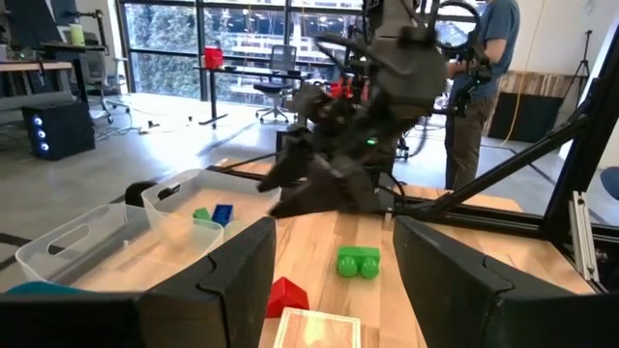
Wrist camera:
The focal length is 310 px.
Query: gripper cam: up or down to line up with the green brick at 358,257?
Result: down
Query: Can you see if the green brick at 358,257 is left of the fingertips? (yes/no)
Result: no
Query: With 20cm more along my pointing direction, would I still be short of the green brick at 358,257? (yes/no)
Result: yes
